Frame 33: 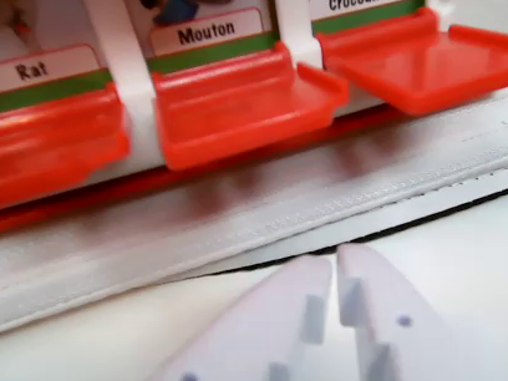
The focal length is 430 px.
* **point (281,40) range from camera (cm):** 8.8
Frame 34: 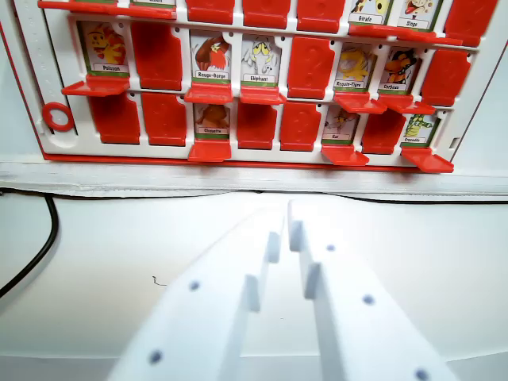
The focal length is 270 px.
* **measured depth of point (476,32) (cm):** 17.4
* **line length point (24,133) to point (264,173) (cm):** 17.6
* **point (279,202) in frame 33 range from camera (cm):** 9.8
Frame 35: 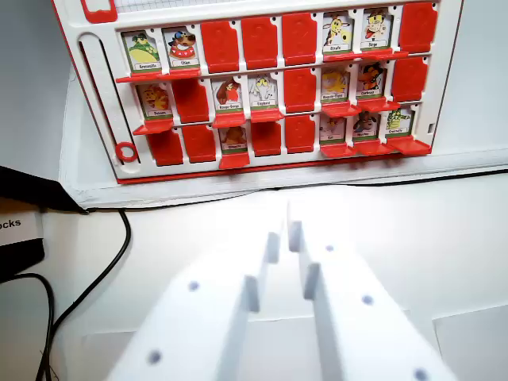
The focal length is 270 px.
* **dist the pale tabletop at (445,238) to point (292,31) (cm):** 24.1
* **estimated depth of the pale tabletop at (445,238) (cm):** 27.1
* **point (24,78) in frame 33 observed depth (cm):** 8.1
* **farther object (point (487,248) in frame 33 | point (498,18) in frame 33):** point (487,248) in frame 33
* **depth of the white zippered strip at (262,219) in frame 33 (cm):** 9.7
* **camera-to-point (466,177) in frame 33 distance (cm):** 10.6
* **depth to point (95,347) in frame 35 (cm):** 24.4
